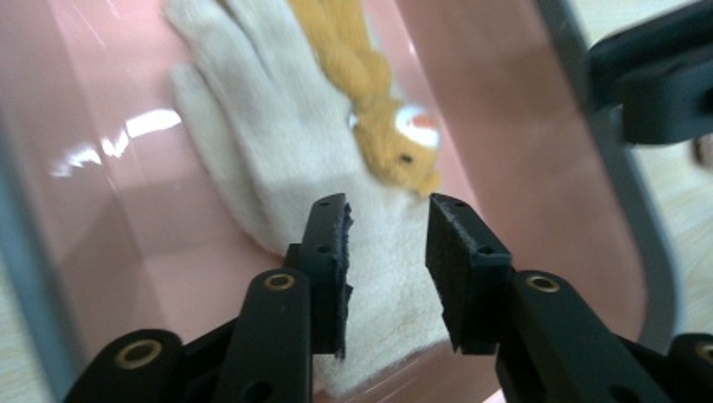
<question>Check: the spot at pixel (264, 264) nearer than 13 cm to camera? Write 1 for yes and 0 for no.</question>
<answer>0</answer>
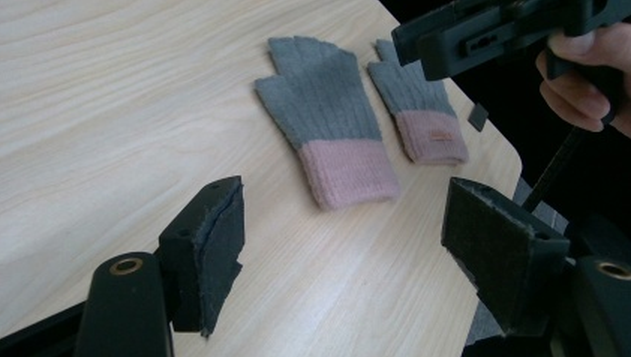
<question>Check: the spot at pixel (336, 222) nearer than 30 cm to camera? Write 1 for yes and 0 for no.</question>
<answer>1</answer>
